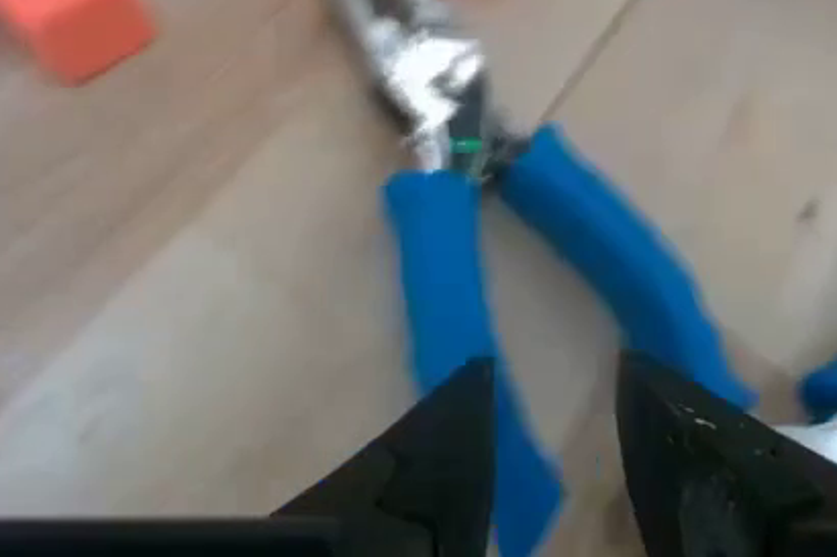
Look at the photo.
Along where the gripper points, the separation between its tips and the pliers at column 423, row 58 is 0.06 meters.
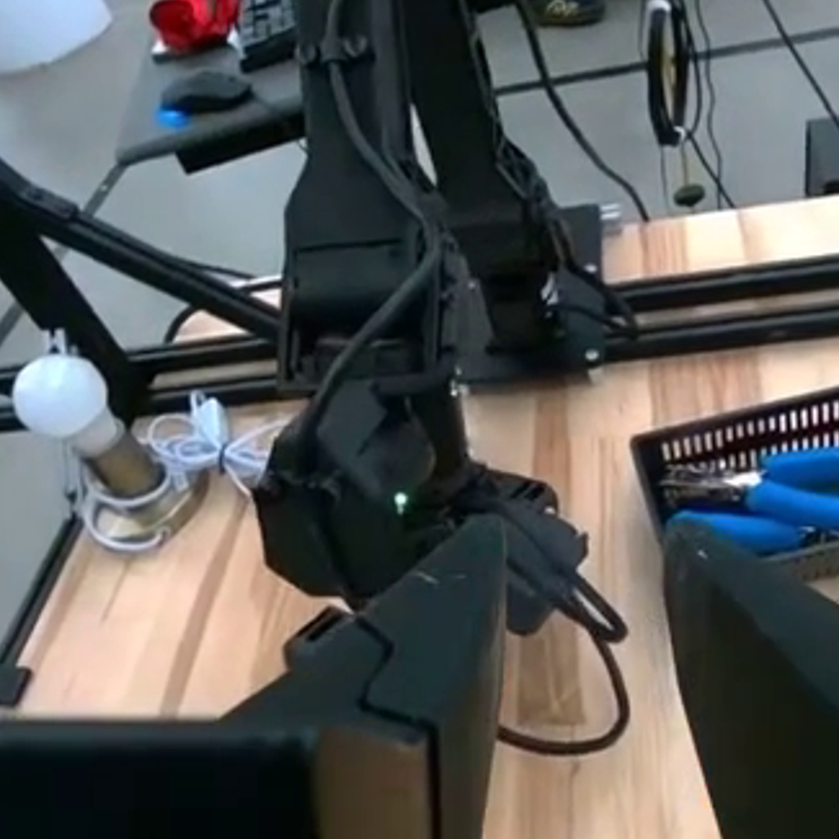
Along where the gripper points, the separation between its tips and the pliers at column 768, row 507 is 0.34 meters.
